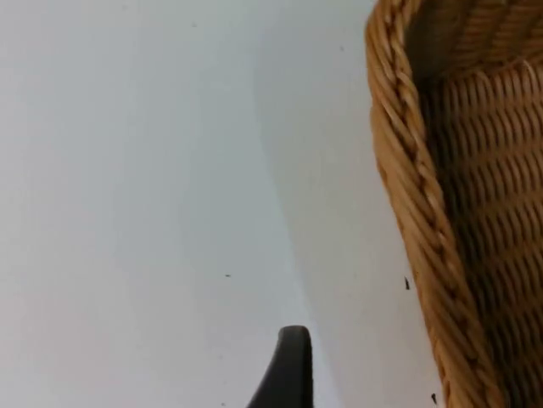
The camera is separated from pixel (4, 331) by 20.6 cm.
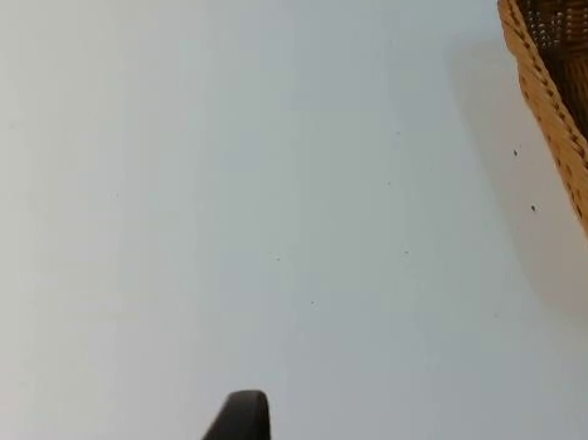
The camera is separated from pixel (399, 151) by 56.6 cm.
